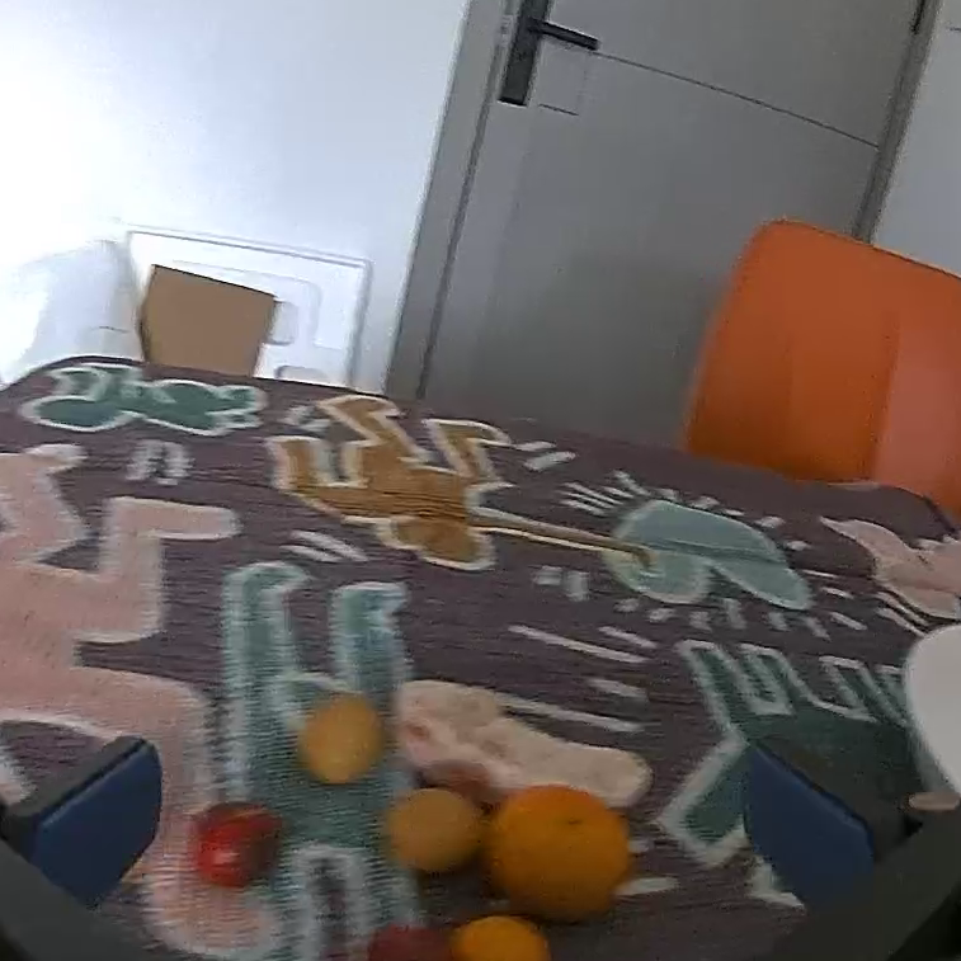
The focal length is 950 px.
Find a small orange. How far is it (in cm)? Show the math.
Pixel: (555, 852)
Edge pixels: (486, 838), (627, 867)
Span in pixels = sqrt((627 - 486)^2 + (867 - 838)^2) = 144 px
Physical span: about 4.1 cm
Depth = focal length * physical span / span in pixels = 950 * 4.1 / 144 = 27.0 cm
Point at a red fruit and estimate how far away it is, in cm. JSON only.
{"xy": [230, 835], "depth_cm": 24.2}
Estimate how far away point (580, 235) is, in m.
1.72
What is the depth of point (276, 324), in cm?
172.9
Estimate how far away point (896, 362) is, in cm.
88.1
